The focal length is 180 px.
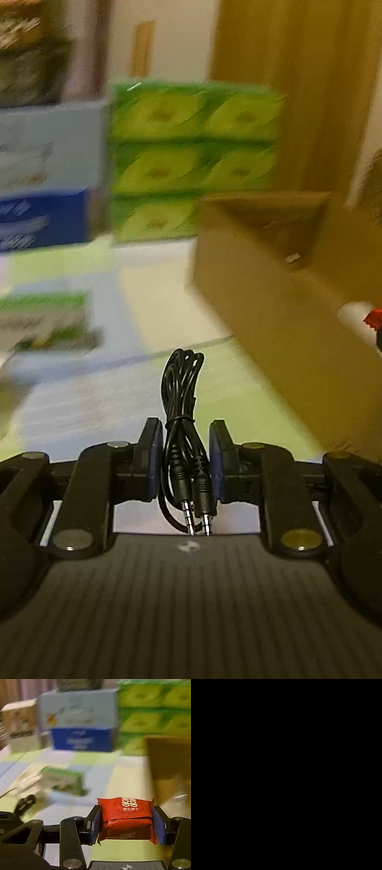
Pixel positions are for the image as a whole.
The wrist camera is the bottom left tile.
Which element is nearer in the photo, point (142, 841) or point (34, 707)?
point (142, 841)

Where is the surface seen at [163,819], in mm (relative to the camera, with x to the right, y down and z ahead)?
(40, 28, 104)

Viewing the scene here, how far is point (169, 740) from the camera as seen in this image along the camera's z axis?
427 millimetres

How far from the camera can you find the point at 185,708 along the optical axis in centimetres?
48.9

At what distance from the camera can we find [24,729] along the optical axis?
662mm

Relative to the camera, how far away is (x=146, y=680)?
49.8cm

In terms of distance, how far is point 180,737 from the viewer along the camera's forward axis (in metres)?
0.418

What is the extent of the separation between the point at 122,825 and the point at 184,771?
406 mm

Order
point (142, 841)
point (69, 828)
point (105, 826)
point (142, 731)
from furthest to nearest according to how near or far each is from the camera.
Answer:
point (142, 731) → point (142, 841) → point (105, 826) → point (69, 828)

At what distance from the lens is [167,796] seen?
43.6 cm

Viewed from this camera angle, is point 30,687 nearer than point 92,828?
No

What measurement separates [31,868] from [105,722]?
584mm

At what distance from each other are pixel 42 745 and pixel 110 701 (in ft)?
1.106

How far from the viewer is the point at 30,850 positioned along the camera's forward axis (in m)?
0.065

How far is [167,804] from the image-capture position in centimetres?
32.9

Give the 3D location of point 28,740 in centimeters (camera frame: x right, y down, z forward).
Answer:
(-26.5, -12.9, 68.9)

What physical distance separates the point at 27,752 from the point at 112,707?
383 millimetres

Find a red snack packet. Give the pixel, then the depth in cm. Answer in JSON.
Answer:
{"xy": [126, 818], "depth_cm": 12.9}
